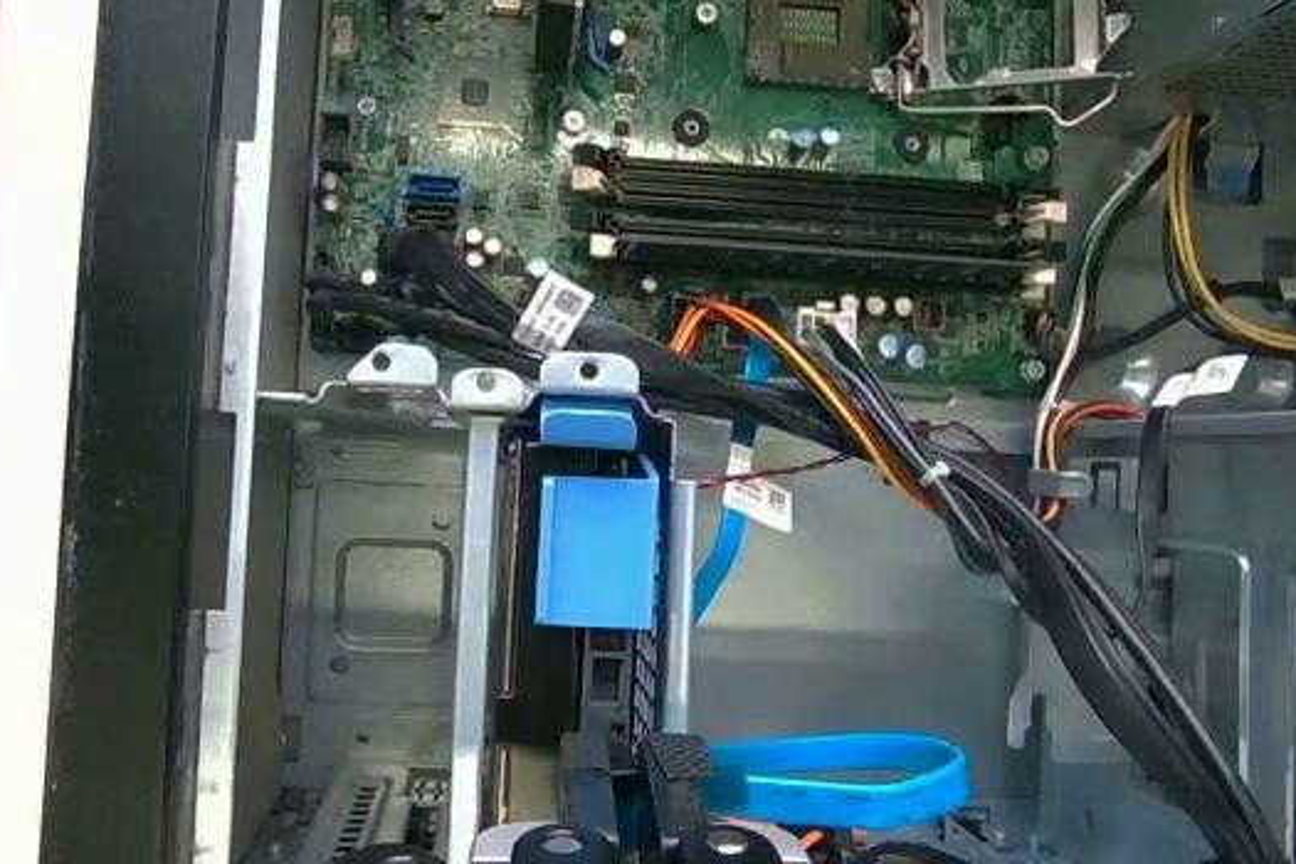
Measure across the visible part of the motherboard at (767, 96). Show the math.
Physical size ≈ 23.1 cm
Edges: (324, 96), (1033, 96)
Apparent size = 1033 - 324 = 709 px
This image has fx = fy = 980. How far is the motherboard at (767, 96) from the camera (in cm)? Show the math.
Distance = focal length × physical size / apparent size = 980 × 23.1 / 709 = 31.9 cm
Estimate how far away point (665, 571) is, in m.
0.18
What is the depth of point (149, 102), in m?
0.15
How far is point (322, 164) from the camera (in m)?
0.30
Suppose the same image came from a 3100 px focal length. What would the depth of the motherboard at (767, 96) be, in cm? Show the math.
Distance = focal length × physical size / apparent size = 3100 × 23.1 / 709 = 101.0 cm
